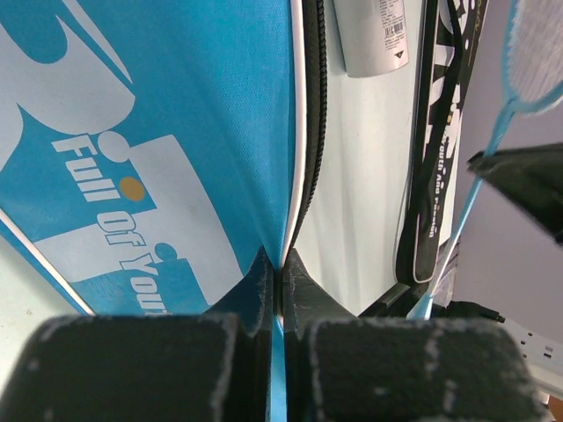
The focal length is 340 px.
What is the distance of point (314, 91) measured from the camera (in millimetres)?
103

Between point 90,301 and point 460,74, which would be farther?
point 460,74

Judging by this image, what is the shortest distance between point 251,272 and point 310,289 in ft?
0.079

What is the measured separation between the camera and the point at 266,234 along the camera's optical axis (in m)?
0.118

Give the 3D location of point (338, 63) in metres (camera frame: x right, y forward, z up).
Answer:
(0.060, 0.365, 0.155)

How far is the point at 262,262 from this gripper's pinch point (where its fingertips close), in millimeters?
28

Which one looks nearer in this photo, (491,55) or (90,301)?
(90,301)

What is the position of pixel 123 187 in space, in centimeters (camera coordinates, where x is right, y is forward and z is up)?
(-7.2, 15.7, 1.0)

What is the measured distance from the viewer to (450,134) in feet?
1.995

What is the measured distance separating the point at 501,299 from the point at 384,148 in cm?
58.3

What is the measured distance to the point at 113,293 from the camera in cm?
18.7

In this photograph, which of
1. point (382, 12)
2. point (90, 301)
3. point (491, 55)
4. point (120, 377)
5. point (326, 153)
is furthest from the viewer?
point (491, 55)

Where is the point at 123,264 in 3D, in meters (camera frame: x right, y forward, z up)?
(-0.081, 0.177, -0.028)

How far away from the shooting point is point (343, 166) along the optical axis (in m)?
0.412

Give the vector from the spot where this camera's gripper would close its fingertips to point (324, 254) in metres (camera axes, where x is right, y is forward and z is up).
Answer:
(0.053, 0.270, -0.037)

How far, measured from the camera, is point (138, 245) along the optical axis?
0.558ft

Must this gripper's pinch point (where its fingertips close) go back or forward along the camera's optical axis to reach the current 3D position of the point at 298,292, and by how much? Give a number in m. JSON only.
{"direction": "back", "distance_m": 0.055}

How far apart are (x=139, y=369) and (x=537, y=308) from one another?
0.958m

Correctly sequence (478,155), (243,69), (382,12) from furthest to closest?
(382,12) → (478,155) → (243,69)

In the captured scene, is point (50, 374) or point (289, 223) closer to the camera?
point (50, 374)

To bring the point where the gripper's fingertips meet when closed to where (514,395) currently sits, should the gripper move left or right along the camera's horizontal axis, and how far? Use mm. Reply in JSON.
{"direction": "right", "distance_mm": 23}

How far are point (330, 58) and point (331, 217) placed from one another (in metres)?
0.176

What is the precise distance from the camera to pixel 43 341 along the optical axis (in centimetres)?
3.4

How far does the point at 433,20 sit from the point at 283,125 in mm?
488

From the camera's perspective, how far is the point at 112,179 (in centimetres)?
15.6

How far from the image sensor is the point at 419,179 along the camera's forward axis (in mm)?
559

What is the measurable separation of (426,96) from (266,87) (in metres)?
0.491
